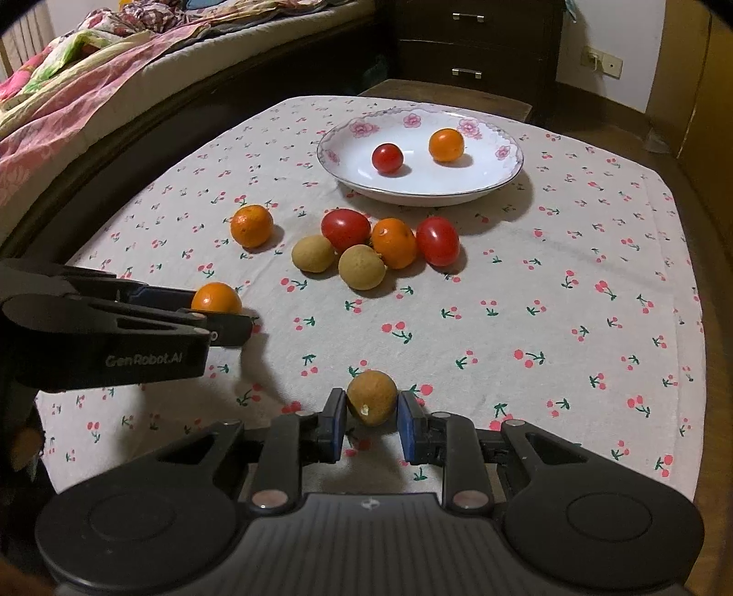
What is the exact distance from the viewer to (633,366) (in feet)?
0.564

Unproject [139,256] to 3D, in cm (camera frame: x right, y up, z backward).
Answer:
(-22.2, 5.9, -27.1)

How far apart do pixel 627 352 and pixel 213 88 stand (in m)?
0.635

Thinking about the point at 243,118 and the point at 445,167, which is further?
the point at 243,118

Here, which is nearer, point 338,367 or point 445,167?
point 338,367

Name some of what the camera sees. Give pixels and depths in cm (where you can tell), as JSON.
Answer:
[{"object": "small brown longan", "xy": [372, 397], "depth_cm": 14.1}, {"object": "bed", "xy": [92, 83]}, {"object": "dark dresser", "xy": [477, 46], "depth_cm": 76.2}]

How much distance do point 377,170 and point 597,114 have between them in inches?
54.85

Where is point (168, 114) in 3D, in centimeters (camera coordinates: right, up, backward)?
(-29.6, 30.0, -37.1)

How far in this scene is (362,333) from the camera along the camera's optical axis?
20.8 cm

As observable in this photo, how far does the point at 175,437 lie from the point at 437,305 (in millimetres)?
185

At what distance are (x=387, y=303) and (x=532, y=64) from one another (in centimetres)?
103.7

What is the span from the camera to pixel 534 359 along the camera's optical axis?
186 mm

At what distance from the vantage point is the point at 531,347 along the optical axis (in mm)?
191

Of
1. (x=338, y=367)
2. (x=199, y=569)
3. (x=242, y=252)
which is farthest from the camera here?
(x=242, y=252)

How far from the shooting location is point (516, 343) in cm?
19.3

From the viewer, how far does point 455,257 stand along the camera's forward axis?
0.221 metres

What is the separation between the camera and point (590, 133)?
94.7 centimetres

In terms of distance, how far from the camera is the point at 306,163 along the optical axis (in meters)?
0.333
